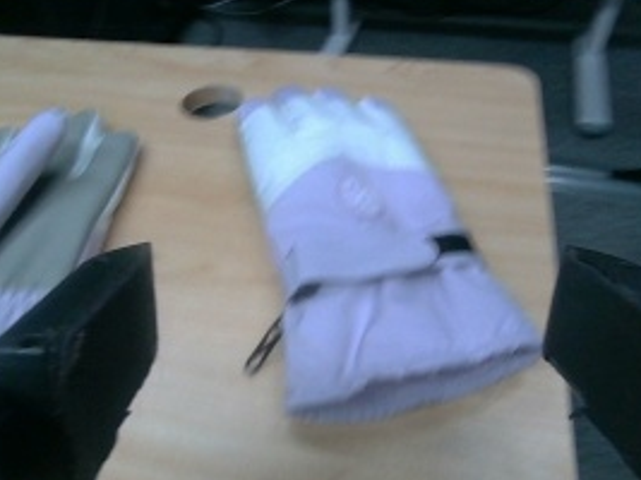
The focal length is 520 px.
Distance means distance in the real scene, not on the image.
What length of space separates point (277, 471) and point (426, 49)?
1655 mm

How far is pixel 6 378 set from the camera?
2.43 inches

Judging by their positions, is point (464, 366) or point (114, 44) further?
point (114, 44)

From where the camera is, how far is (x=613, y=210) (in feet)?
3.87

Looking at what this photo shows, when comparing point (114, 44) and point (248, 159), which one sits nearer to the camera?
point (248, 159)

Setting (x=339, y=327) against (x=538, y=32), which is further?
(x=538, y=32)

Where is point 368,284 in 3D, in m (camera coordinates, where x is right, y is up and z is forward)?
(0.022, -0.021, 0.243)

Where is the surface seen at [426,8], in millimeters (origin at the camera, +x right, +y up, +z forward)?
(370, 816, 1866)

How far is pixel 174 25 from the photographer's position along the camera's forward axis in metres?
1.65

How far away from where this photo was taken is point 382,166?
306 millimetres

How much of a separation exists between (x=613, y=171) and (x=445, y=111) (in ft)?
3.45

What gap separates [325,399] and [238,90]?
296mm

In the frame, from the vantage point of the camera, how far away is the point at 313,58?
460 mm

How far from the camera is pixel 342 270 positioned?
0.24m

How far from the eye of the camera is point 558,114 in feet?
4.69

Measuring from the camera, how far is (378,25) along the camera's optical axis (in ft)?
5.86

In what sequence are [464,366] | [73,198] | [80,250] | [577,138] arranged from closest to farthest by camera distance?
[464,366] < [80,250] < [73,198] < [577,138]

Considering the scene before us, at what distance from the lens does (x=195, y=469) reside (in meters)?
0.22

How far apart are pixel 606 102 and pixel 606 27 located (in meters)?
0.24

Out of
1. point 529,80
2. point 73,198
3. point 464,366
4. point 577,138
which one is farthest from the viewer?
point 577,138

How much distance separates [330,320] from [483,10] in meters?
1.90

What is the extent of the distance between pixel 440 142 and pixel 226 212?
15.9 centimetres

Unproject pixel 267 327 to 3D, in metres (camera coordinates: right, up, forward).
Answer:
(-0.028, -0.046, 0.270)
